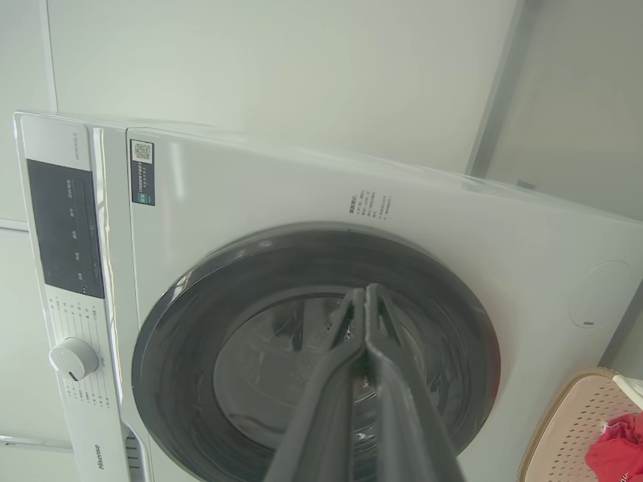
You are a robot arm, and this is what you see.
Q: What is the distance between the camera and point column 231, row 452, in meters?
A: 0.435
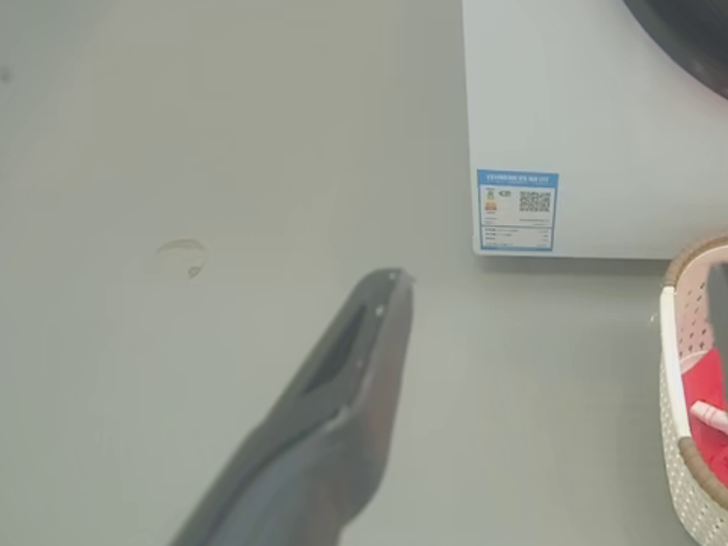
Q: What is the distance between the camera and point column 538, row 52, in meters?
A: 0.512
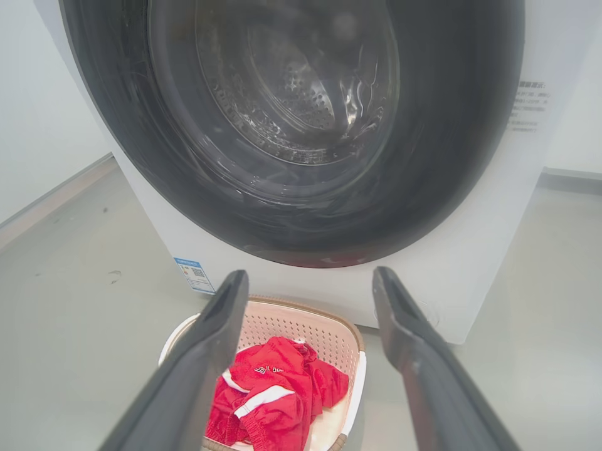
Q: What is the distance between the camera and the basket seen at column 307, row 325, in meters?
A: 0.487
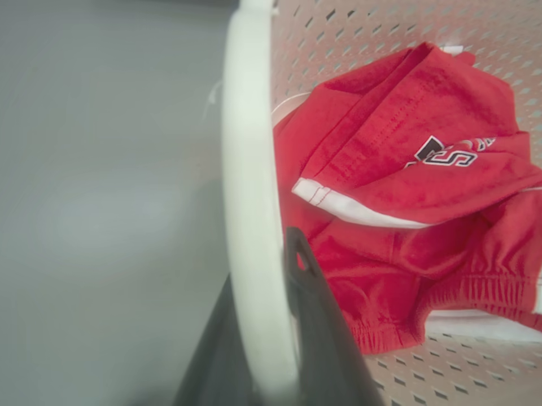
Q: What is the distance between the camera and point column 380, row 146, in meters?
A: 0.187
